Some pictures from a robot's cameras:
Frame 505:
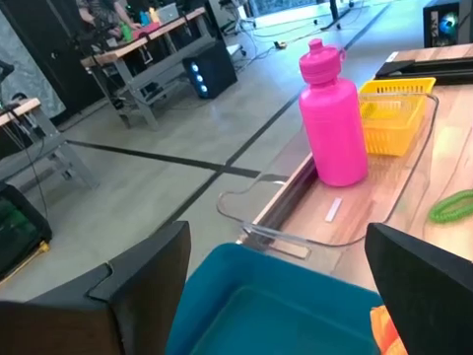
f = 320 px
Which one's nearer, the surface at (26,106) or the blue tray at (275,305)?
blue tray at (275,305)
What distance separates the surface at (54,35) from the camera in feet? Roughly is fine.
17
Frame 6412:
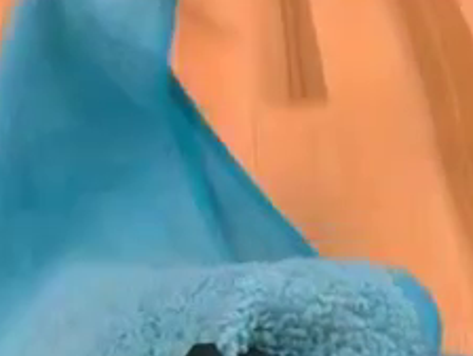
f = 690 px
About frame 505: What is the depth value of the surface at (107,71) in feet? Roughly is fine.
12
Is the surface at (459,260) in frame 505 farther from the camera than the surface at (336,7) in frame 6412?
no
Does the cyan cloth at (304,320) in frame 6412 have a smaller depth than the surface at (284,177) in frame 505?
yes
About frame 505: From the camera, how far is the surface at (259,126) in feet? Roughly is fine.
9
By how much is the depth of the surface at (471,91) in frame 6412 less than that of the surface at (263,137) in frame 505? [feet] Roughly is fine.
7
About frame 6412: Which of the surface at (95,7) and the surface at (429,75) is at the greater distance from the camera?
surface at (429,75)
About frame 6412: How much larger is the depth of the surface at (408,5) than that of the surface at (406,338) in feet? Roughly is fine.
1
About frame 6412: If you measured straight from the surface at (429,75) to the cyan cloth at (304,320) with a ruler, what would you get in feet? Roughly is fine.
1
